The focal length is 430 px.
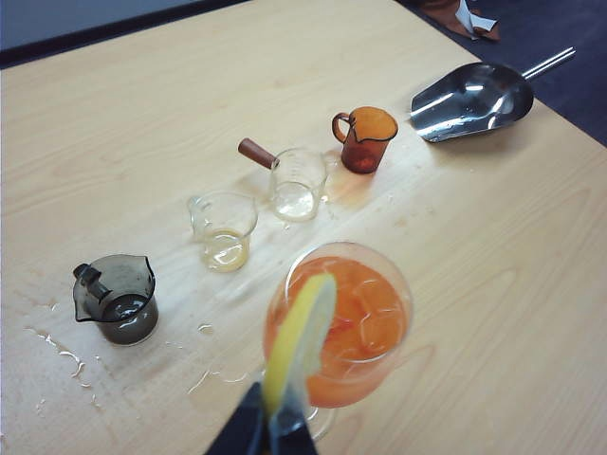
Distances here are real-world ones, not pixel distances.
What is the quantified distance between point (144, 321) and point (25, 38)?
159.7cm

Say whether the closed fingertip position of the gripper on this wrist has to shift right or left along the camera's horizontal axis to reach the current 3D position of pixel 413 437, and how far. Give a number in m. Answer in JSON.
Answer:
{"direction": "right", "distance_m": 0.097}

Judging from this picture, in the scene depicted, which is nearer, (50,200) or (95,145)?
(50,200)

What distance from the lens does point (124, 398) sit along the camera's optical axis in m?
0.348

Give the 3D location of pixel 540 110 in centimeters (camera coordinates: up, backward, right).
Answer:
(18.7, -68.3, 36.1)

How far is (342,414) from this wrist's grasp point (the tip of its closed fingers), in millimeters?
302

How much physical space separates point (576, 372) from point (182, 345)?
15.06 inches

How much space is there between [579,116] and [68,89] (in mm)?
2243

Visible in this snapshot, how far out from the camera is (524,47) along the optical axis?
7.765 feet

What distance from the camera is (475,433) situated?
14.95 inches

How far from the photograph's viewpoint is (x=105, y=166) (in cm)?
47.8

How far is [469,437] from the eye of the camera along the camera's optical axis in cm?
37.7

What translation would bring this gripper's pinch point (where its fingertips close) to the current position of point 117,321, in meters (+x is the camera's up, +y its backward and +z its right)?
(-0.032, -0.231, -0.137)

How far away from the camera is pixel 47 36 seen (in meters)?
1.548

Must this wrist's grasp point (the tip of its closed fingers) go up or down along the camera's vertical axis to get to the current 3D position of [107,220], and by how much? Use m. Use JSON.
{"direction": "up", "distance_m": 0.046}

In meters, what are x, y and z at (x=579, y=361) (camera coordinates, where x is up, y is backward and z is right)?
(-0.135, -0.439, 0.272)

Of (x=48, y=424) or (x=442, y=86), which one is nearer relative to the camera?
(x=48, y=424)

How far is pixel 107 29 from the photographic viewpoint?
165.6cm

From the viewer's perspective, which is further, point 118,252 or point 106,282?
point 118,252

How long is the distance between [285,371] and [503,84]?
0.653 metres

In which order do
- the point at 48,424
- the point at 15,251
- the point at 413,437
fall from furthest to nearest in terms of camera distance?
the point at 15,251 > the point at 413,437 > the point at 48,424

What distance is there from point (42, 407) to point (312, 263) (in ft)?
0.860

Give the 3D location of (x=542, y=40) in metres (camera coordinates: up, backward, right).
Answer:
(1.071, -2.454, 1.308)

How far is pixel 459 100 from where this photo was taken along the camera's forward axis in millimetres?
632

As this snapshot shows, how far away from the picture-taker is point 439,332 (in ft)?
1.412

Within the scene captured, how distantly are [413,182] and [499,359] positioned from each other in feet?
0.752

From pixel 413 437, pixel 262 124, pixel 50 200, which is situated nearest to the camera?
pixel 413 437
